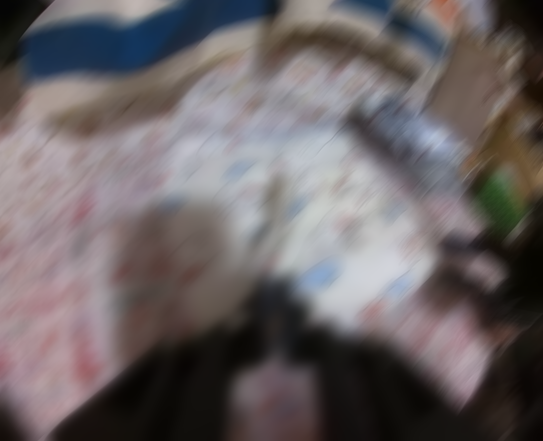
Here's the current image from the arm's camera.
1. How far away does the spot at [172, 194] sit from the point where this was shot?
16.6 centimetres
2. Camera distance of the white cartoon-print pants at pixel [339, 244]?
15.2 centimetres
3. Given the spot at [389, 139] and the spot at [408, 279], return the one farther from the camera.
the spot at [389, 139]
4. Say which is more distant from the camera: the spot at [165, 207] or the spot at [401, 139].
the spot at [401, 139]
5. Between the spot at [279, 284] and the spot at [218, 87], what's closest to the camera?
the spot at [279, 284]
